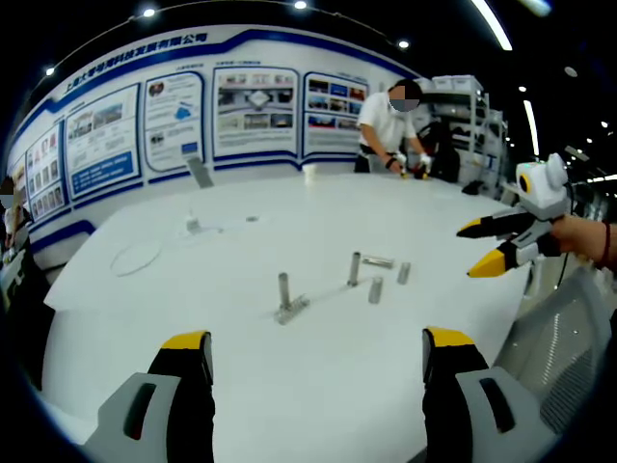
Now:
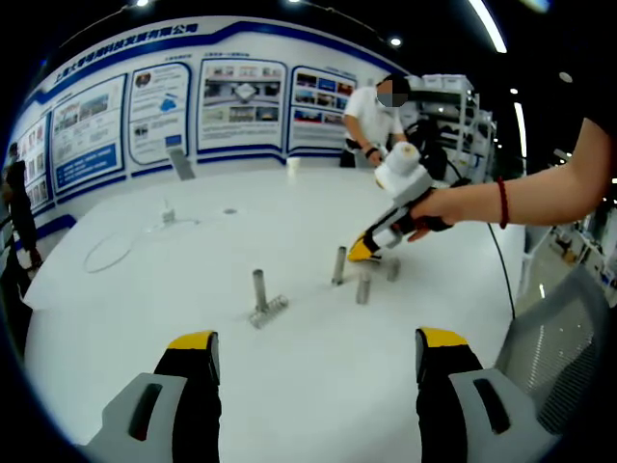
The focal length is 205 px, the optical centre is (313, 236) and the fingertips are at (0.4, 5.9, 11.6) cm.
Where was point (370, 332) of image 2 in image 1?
[382, 328]
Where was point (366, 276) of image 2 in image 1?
[379, 278]
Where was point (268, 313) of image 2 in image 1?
[292, 311]
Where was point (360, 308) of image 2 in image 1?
[374, 307]
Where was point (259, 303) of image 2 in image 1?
[284, 302]
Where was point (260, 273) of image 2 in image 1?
[285, 276]
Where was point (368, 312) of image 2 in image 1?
[382, 311]
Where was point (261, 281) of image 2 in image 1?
[286, 283]
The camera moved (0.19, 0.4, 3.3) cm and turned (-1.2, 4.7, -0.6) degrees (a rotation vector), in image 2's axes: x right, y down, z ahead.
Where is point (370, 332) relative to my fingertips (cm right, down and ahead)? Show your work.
In image 1: (382, 328)
Lens distortion: too large to triangulate
Estimated depth ~ 21.2 cm
Right of the camera ~ 6.6 cm
Down from the camera ~ 11.1 cm
From the fingertips = (right, down, depth) - fingertips = (6.6, 11.1, 21.2) - (0.4, 5.9, 11.6) = (6.2, 5.2, 9.6) cm
If I closed now, would that point be between the fingertips? no
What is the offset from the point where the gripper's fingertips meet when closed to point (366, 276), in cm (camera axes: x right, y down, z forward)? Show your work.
In image 1: (379, 278)
Lens distortion: small
Without the rotation = (379, 278) rotated by (1.2, -4.7, 0.6) degrees = (360, 273)
Disparity in x = 360 - 366 = -6 px, too small to triangulate
Estimated depth ~ 29.2 cm
Right of the camera ~ 7.9 cm
Down from the camera ~ 5.9 cm
From the fingertips = (right, down, depth) - fingertips = (7.9, 5.9, 29.2) - (0.4, 5.9, 11.6) = (7.5, 0.0, 17.6) cm
If I closed now, would that point be between the fingertips? no
